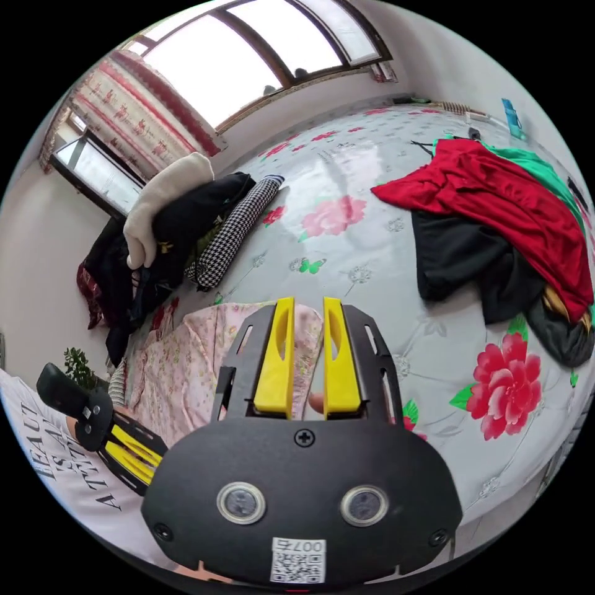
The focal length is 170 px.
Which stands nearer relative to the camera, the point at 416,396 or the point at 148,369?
the point at 416,396

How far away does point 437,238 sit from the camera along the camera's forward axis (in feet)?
0.71

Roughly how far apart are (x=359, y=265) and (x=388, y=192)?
196mm

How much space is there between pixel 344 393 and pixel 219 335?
344 mm

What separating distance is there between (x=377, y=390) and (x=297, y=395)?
192 mm

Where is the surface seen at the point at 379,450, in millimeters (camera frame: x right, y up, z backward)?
(24, -45, -38)

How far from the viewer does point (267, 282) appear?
1.153 feet

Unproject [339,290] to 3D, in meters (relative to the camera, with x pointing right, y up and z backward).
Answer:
(0.062, 0.020, -0.267)

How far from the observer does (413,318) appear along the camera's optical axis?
0.20 m

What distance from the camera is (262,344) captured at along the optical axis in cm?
8.4

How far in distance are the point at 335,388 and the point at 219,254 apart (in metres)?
0.43

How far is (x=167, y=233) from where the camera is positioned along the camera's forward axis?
0.34 m

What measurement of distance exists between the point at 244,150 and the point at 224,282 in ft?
4.96

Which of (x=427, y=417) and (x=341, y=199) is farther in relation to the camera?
(x=341, y=199)

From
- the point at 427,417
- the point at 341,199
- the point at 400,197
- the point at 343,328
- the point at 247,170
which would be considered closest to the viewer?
the point at 343,328

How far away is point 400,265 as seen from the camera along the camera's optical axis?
0.773 feet

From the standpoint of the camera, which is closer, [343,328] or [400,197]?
[343,328]

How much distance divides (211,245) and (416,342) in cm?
47.0

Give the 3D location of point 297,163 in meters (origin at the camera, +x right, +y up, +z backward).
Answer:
(-0.010, 0.608, -0.612)

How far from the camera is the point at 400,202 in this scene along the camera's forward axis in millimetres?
273

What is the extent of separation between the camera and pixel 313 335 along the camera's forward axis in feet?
0.83

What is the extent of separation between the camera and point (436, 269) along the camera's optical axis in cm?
19.3

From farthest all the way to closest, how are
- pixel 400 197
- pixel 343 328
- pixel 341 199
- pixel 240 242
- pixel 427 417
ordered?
1. pixel 240 242
2. pixel 341 199
3. pixel 400 197
4. pixel 427 417
5. pixel 343 328
